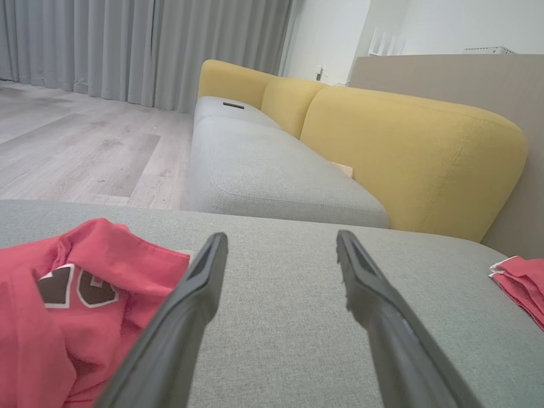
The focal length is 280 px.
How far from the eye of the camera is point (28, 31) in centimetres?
287.7

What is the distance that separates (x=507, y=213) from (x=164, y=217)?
39.33 inches

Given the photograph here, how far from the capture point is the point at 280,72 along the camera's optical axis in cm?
351.1

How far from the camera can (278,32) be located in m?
3.437

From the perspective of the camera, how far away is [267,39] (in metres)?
3.448

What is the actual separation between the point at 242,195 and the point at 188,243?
1.109 ft

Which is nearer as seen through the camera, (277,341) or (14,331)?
(14,331)

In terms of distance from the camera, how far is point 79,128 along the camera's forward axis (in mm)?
1976

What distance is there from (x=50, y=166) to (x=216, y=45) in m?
2.668

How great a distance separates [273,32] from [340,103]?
265.5 cm

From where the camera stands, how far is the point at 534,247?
0.757 m

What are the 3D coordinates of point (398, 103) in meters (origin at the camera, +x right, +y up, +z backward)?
(0.454, 0.359, -0.989)

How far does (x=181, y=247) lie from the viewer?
0.346 m

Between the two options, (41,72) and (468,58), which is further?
(41,72)

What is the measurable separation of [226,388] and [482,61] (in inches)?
51.56

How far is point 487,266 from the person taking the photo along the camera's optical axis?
0.512m

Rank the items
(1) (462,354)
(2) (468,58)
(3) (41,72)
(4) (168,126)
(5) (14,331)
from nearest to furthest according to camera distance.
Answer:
(5) (14,331)
(1) (462,354)
(2) (468,58)
(4) (168,126)
(3) (41,72)

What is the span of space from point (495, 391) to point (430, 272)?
0.191 m

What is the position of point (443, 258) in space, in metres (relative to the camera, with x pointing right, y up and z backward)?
(0.318, -0.100, -0.495)

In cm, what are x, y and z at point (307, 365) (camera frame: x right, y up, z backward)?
(3.1, -14.1, -23.3)

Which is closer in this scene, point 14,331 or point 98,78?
point 14,331

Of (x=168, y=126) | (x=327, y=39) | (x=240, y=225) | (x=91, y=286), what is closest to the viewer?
(x=91, y=286)

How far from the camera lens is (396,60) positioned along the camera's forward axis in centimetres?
145.6
